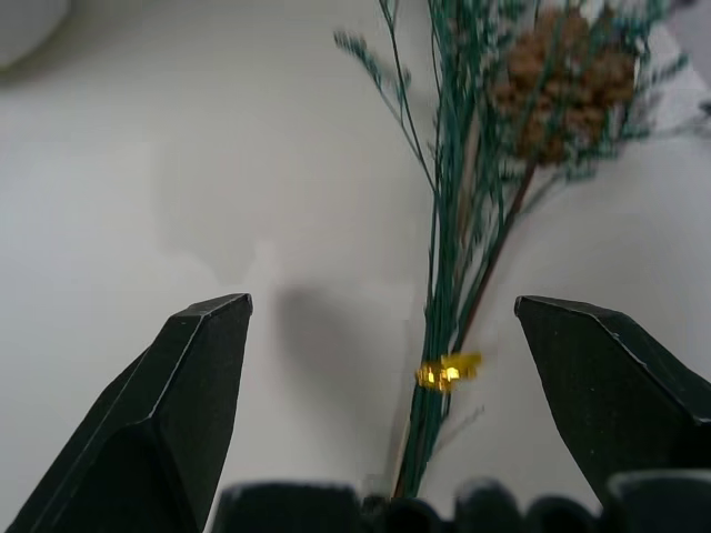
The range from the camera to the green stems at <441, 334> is 13.4 centimeters.
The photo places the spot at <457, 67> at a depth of 13.9 centimeters.
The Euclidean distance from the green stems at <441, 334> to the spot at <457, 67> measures 8.5 centimeters.
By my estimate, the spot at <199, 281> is 12.6 centimeters from the camera.
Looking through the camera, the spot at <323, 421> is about 12.8 centimeters away.
